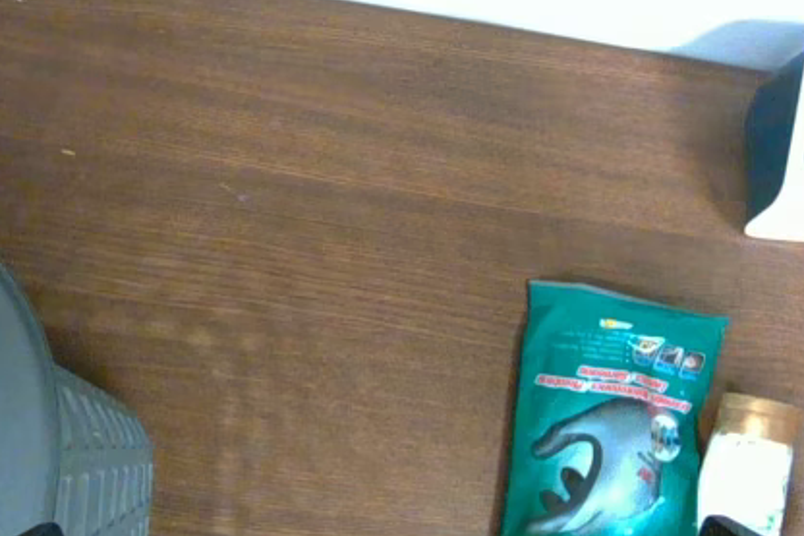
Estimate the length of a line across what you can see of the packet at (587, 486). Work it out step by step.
Real size: about 12.5 cm
Opposite edges: (510, 480), (695, 495)
Apparent size = sqrt((695 - 510)^2 + (495 - 480)^2) = 186 px
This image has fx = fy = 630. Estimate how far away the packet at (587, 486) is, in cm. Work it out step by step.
Distance from the camera = focal length * real size / apparent size = 630 * 12.5 / 186 = 42.3 cm
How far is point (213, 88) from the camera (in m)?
0.465
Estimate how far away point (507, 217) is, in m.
0.468
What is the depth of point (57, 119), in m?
0.451
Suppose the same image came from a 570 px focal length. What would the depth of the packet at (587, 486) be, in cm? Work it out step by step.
Distance from the camera = focal length * real size / apparent size = 570 * 12.5 / 186 = 38.3 cm
